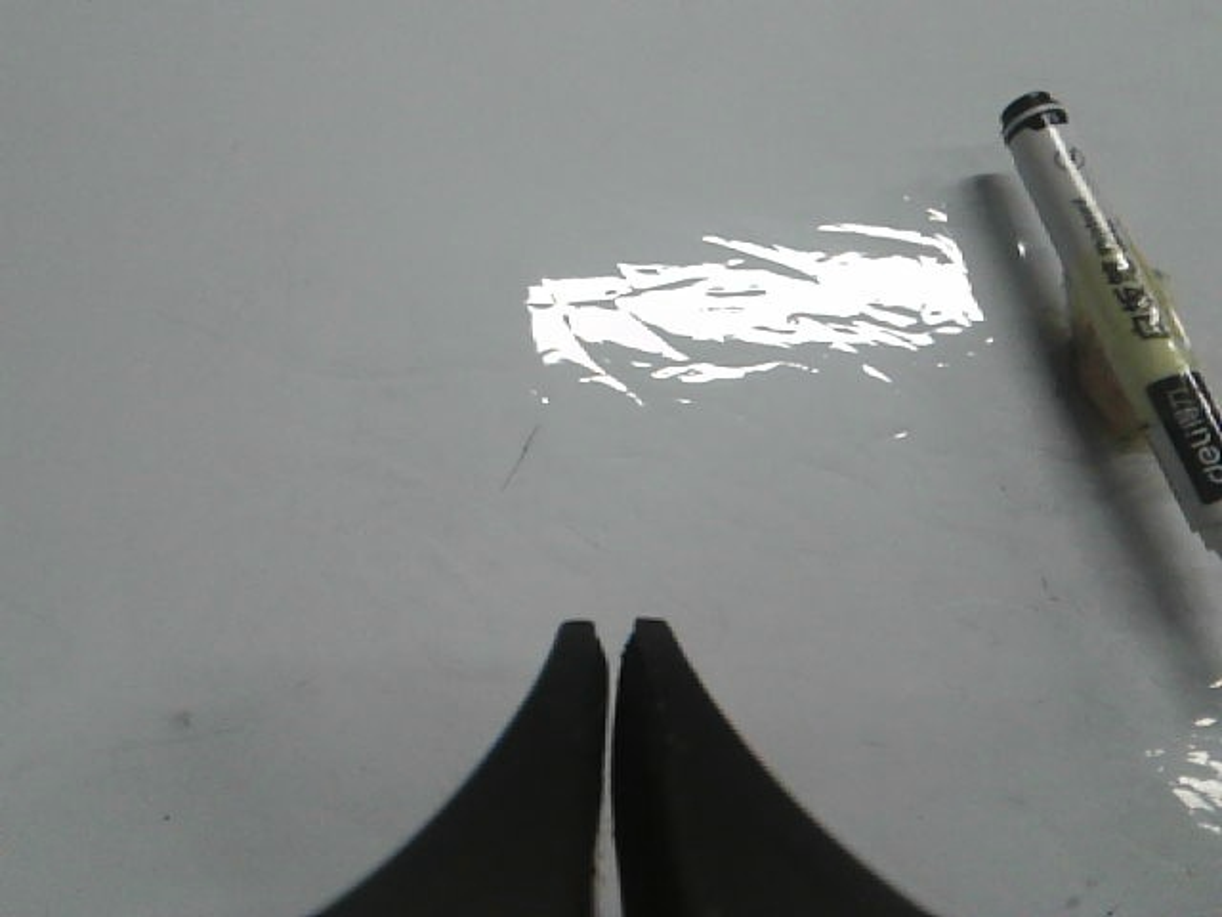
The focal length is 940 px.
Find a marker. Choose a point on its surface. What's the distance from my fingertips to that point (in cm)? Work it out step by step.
Where the fingertips would meet: pixel (608, 688), depth ~ 11.6 cm
Marker: pixel (1117, 295), depth ~ 21.4 cm
Forward = object depth - fingertip depth = 21.4 - 11.6 = 9.8 cm
Right of the fingertips ~ 11.4 cm
Down from the fingertips ~ -6.1 cm
Distance = sqrt(forward**2 + right**2 + down**2) = sqrt(9.8**2 + 11.4**2 + (-6.1)**2) = 16.2 cm
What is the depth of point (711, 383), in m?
0.224
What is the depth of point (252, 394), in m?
0.210
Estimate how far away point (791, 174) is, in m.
0.250
